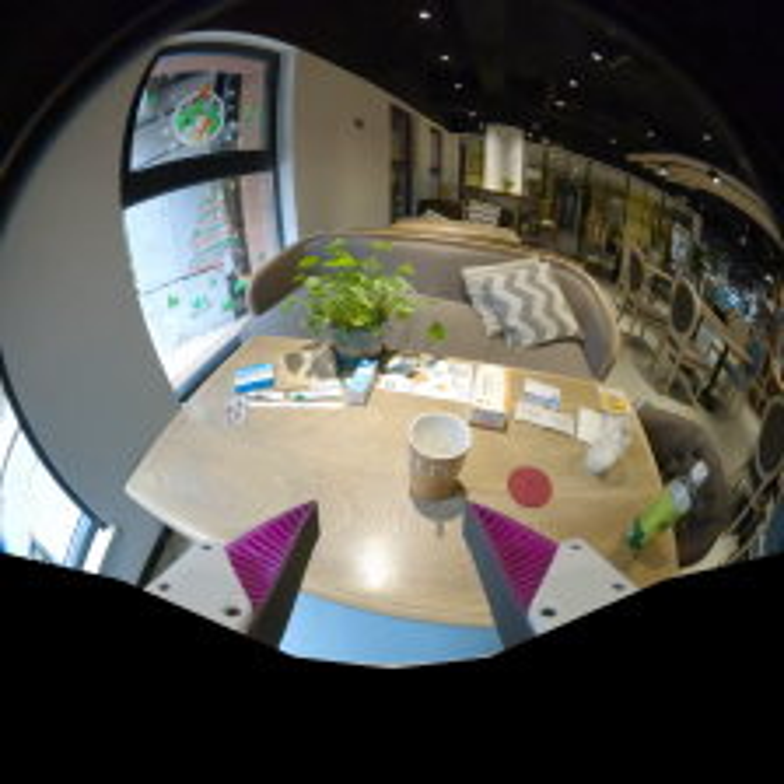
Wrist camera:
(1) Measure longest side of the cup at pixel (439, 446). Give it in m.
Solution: 0.134
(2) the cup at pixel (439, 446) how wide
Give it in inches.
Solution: 2.8
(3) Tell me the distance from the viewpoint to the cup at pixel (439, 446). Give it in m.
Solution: 0.493
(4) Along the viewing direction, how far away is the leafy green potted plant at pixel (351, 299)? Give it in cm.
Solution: 65.6
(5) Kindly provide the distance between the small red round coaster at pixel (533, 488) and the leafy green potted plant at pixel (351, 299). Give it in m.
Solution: 0.540
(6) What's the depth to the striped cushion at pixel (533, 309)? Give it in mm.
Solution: 1262
